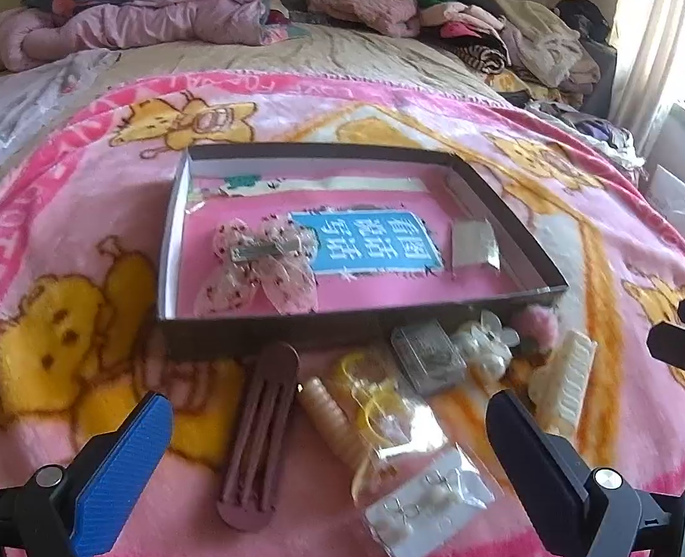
Report the point-to-point distance between the point at <481, 379> and the point at <385, 269>. [millimetres] Roughly is fine.

114

What distance is the point at <385, 269> from the camera at (millimetres)? Roughly is fine.

309

Who is nearer to the camera, the point at <123, 10> or the point at <481, 379>?

point at <481, 379>

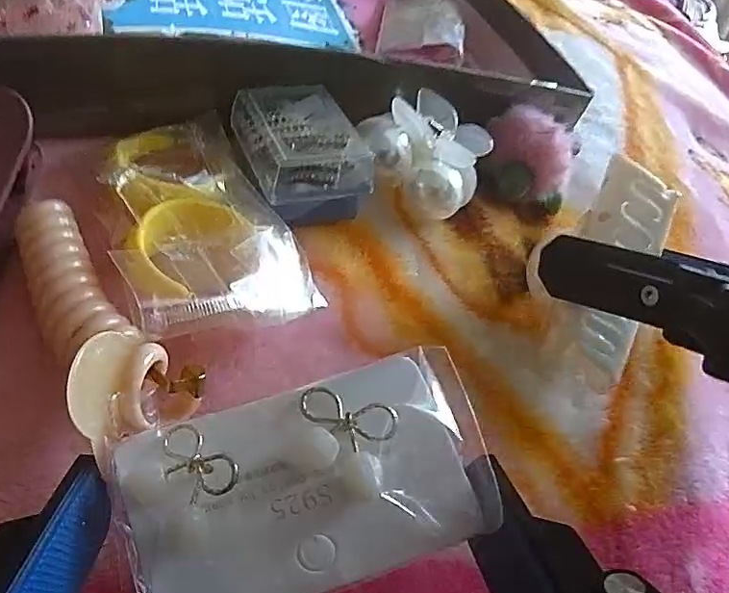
Report the point-to-point distance between the point at <140, 4> and the point at <651, 546>. [millimetres] Roughly is fine.

287

What distance is the point at <716, 10> from the camera at (millimetres)? Roughly is fine.

1303

Who is nearer to the camera, the point at <715, 80> or the point at <651, 546>?

point at <651, 546>

